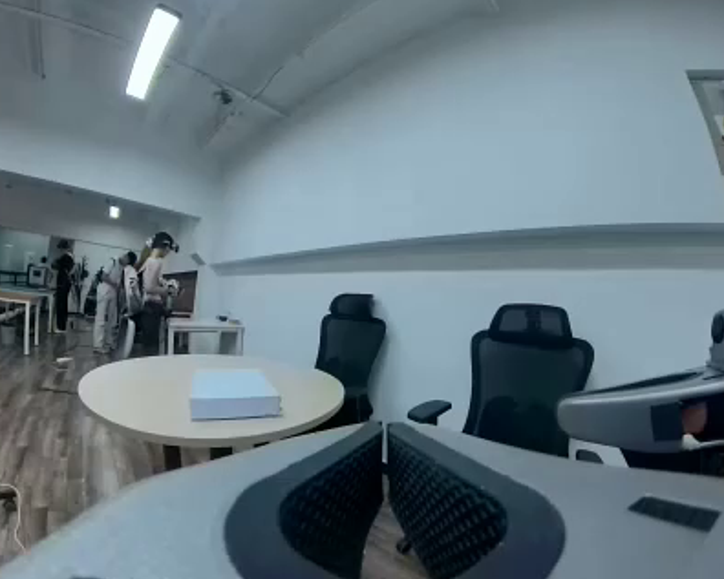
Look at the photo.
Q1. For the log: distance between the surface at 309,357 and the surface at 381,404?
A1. 2.5 feet

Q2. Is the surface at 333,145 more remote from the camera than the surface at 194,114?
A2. Nope

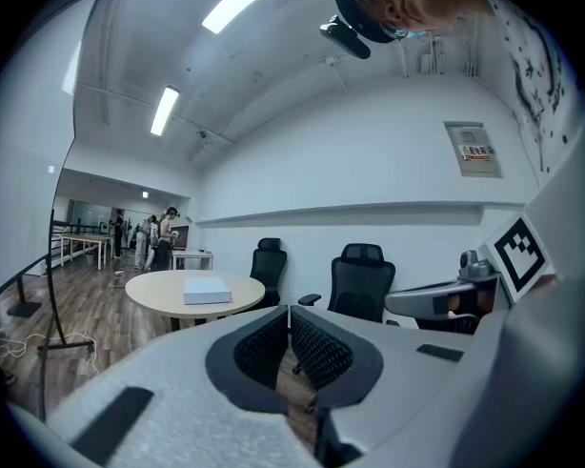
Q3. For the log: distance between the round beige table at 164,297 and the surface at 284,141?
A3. 6.8 feet

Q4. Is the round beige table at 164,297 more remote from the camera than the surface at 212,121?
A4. Nope

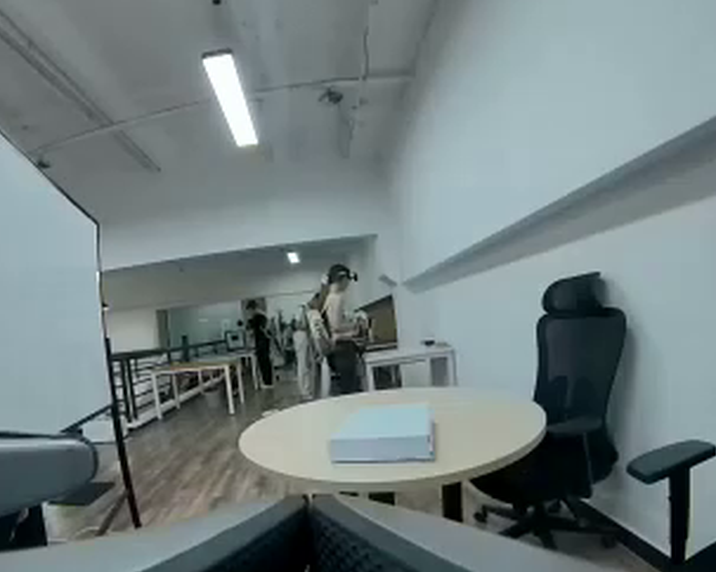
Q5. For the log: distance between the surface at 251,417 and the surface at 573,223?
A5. 13.3 feet

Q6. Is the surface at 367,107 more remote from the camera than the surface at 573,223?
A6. Yep

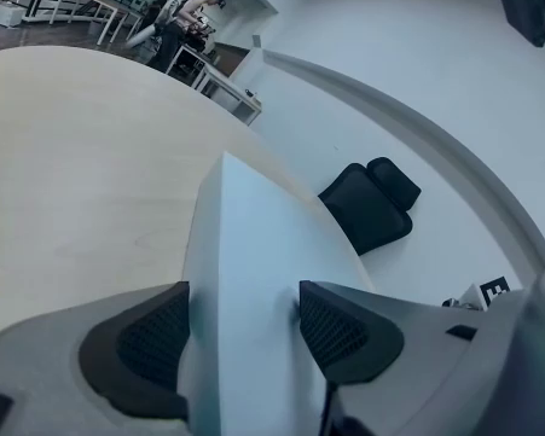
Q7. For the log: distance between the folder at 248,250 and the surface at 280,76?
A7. 8.5 feet

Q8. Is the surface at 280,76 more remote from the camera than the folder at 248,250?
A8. Yep

